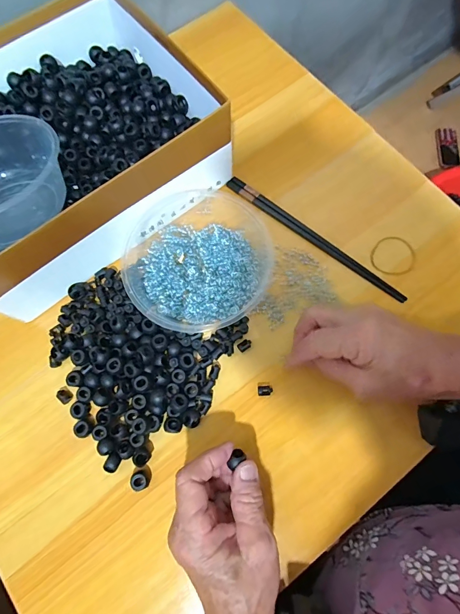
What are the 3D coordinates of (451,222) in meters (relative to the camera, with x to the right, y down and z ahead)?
(0.252, -0.096, 0.395)

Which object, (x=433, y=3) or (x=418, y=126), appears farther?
(x=418, y=126)

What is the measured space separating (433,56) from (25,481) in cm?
157.5

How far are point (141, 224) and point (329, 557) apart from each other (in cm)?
41.9

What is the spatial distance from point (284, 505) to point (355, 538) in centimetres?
12.9

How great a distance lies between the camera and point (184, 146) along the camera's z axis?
0.34 m

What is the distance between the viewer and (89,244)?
36.8cm

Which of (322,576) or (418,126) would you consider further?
(418,126)

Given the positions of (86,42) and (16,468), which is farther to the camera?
(86,42)

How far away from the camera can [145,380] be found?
332 mm

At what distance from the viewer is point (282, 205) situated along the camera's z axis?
1.328 feet

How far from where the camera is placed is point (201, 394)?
0.34m

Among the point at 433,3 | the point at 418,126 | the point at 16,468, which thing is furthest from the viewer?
the point at 418,126

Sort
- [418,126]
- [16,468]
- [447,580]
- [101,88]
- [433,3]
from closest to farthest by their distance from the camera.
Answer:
1. [447,580]
2. [16,468]
3. [101,88]
4. [433,3]
5. [418,126]

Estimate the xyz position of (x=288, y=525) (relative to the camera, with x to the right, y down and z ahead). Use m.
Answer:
(0.053, 0.199, 0.316)

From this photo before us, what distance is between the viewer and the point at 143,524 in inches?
12.76

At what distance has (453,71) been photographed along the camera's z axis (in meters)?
1.10

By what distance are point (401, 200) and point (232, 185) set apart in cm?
19.8

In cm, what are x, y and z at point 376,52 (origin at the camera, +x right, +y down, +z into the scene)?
(38.3, -66.3, 90.5)

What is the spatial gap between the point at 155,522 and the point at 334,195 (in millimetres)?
395

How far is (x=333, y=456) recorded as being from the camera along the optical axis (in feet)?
1.07

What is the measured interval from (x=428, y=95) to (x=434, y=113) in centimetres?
8.3

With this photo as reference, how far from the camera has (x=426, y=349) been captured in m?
0.28
